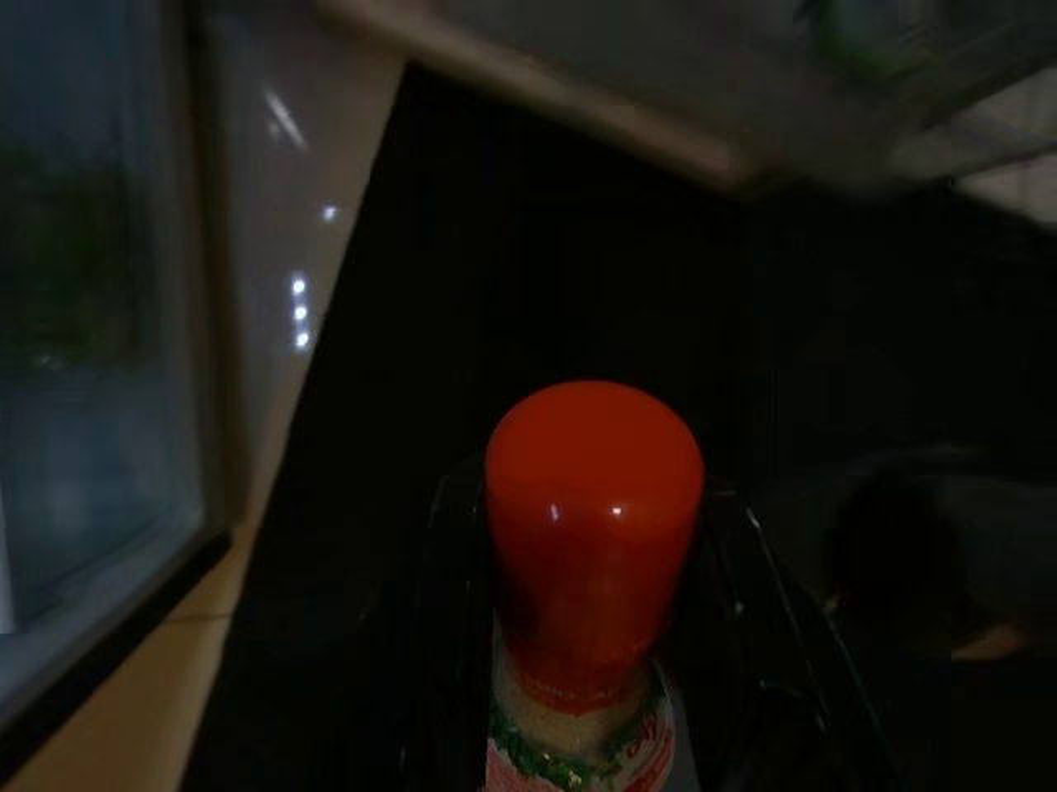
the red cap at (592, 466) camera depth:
7.1 centimetres.
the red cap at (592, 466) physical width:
2.1 centimetres.
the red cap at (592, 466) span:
4.4 centimetres.
